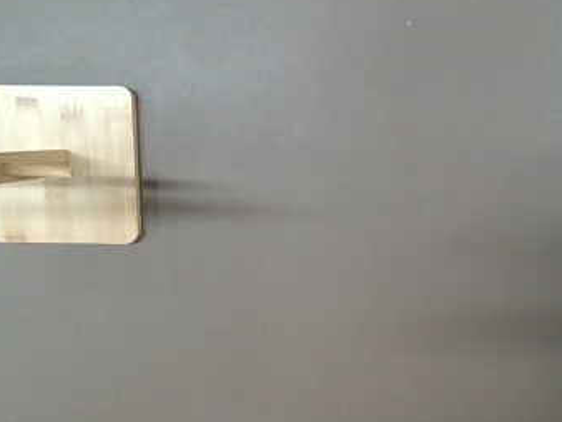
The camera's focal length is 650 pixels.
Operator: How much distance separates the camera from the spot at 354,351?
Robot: ~67.6 cm
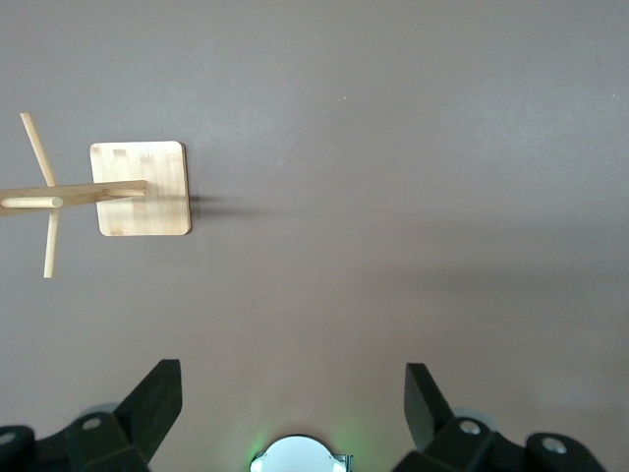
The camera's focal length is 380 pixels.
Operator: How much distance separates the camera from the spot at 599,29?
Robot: ~59.3 cm
